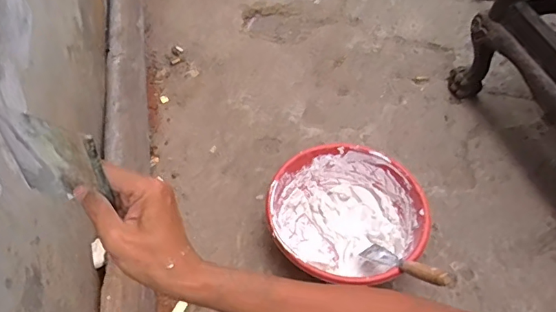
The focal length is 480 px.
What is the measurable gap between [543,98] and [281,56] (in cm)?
56.3

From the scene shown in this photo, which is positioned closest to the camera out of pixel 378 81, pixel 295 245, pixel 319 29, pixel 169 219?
pixel 169 219

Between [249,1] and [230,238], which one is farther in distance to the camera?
[249,1]

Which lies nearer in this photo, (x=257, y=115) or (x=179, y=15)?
(x=257, y=115)

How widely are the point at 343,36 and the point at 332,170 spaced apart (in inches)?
18.06

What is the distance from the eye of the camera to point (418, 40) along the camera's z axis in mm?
1210

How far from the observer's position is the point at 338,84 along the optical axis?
1.102 meters

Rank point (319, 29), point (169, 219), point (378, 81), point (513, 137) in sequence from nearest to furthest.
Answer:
point (169, 219)
point (513, 137)
point (378, 81)
point (319, 29)

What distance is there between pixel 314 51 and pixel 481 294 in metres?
0.645

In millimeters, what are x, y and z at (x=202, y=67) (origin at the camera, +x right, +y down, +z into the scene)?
(-179, -210, 1140)

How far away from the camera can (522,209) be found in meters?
0.936

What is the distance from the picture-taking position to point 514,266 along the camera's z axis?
2.757 feet

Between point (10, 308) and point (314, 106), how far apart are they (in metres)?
0.747

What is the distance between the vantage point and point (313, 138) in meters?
1.003

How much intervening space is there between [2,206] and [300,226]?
1.743ft

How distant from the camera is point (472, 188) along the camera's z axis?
3.145ft

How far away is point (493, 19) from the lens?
91.4cm

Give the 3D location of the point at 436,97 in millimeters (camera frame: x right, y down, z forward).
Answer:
(352, -131, 1086)

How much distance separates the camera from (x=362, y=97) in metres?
1.095

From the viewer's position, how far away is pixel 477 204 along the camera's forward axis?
36.59 inches

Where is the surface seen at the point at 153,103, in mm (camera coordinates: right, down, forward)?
(-273, -116, 1055)

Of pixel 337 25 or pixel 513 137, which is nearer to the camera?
pixel 513 137

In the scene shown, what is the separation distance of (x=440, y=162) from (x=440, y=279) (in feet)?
1.226
